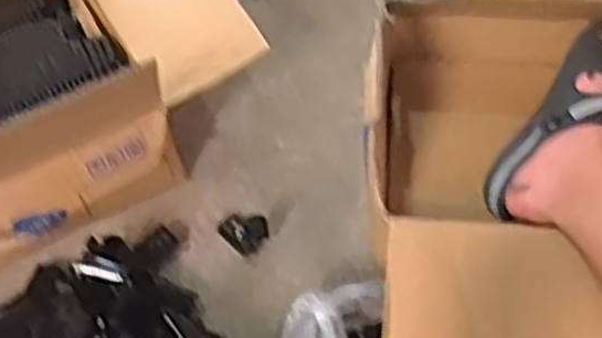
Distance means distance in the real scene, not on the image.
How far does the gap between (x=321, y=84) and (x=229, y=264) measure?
297 millimetres

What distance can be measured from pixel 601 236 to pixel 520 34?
1.046 ft

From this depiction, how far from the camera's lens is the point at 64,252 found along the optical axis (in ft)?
3.157

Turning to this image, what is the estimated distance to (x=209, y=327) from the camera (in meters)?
0.916

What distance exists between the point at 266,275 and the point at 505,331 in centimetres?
29.2

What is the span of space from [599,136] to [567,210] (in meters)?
0.082

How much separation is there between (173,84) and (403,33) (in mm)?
285

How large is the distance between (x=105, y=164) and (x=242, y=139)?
0.204 metres

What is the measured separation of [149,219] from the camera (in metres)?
0.999

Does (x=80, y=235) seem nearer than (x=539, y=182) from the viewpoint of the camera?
No

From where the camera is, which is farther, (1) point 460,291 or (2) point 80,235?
(2) point 80,235

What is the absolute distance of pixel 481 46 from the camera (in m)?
1.014

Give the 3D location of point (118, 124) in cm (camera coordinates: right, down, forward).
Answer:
(-19.0, -4.7, 90.2)

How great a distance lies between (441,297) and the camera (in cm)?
78.1

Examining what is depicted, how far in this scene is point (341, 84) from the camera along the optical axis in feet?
3.674

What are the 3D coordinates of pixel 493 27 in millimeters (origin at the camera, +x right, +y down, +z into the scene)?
(232, -171, 996)

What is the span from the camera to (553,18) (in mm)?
959

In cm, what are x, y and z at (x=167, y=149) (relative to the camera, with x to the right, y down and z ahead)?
(-15.0, -2.2, 97.1)

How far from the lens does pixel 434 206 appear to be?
924mm

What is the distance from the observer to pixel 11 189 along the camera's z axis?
86.9 centimetres
